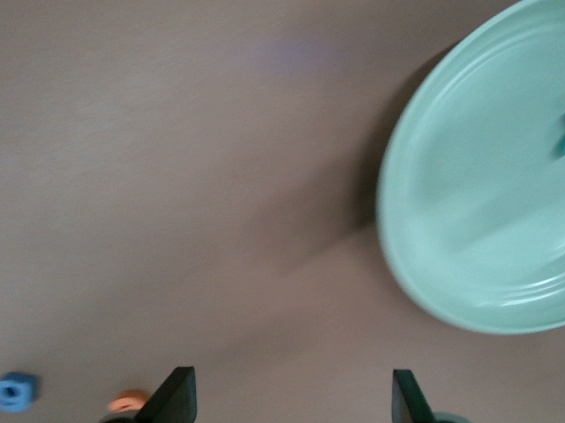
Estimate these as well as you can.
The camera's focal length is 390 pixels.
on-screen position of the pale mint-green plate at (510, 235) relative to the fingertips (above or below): above
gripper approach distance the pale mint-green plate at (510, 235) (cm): 8.9
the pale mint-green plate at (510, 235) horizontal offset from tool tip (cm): 13.2 to the right
